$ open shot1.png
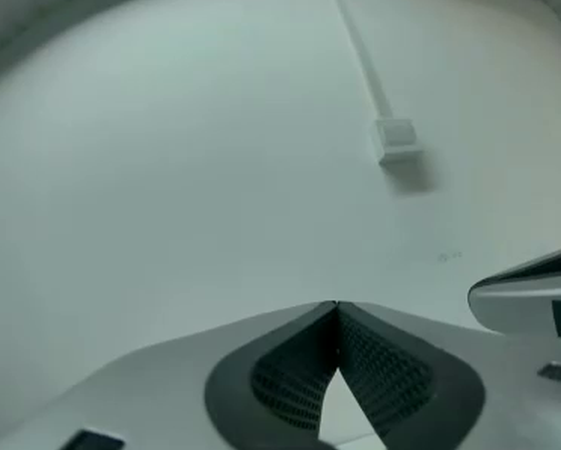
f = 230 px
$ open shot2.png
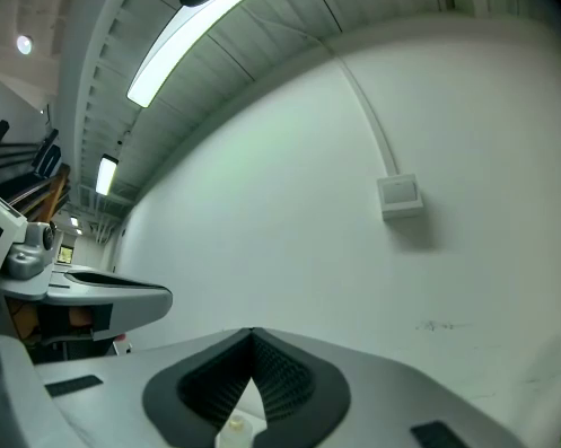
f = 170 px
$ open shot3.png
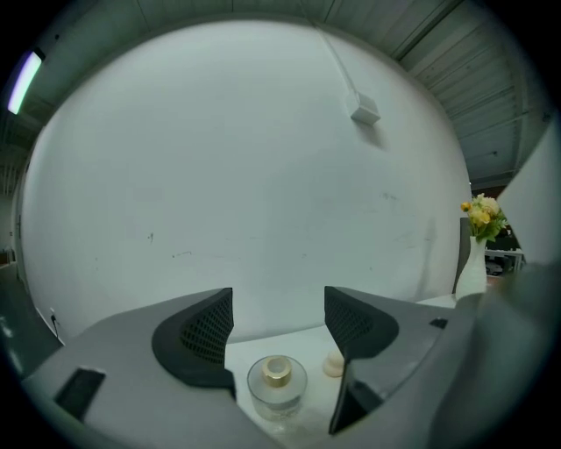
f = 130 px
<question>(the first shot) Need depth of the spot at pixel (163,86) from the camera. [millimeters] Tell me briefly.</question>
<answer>Roughly 500 mm from the viewpoint.</answer>
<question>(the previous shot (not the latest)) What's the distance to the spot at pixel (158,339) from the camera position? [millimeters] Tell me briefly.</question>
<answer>The depth is 651 mm.</answer>
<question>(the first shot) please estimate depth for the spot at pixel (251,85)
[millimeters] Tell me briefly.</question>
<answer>Roughly 477 mm.</answer>
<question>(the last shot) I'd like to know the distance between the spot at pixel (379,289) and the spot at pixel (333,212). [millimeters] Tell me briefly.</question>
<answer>Roughly 261 mm.</answer>
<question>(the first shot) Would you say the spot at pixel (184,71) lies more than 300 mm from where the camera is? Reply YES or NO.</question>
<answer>YES</answer>
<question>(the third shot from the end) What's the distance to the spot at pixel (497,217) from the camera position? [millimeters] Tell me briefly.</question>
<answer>Depth: 375 mm.</answer>
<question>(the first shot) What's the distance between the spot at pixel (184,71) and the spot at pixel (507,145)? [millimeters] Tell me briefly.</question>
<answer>About 890 mm, straight-line.</answer>
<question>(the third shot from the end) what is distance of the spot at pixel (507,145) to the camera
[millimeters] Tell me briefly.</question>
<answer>Looks like 395 mm.</answer>
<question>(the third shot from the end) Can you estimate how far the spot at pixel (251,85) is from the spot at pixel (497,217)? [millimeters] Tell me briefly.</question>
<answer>Roughly 661 mm in a straight line.</answer>
